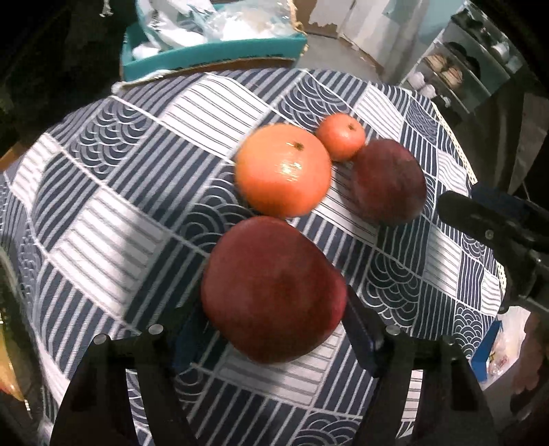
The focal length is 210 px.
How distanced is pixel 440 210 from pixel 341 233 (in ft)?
0.298

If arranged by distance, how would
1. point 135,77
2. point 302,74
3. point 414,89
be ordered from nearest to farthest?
point 302,74, point 135,77, point 414,89

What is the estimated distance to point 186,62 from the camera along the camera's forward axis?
0.797 feet

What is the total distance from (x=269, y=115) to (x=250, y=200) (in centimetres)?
10.3

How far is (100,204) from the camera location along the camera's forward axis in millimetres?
120

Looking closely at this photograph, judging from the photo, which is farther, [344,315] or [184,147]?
[184,147]

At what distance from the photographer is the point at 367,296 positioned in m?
0.160

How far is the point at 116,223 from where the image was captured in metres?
0.123

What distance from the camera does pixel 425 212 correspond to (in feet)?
0.664

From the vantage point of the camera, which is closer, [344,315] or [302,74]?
[344,315]

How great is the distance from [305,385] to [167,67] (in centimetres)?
44.3

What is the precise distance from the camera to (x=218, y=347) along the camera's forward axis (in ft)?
0.405

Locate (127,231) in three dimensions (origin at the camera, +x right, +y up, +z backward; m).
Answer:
(-0.104, 0.000, -0.125)

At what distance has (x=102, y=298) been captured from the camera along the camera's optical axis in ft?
0.338

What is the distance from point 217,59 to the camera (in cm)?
26.4

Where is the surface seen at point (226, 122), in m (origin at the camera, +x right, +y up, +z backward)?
(-0.042, 0.098, -0.167)

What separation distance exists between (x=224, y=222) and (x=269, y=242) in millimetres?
74

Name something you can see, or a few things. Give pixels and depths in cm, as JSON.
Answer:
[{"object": "blue-and-white patterned tablecloth", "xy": [113, 212], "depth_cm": 12.4}]
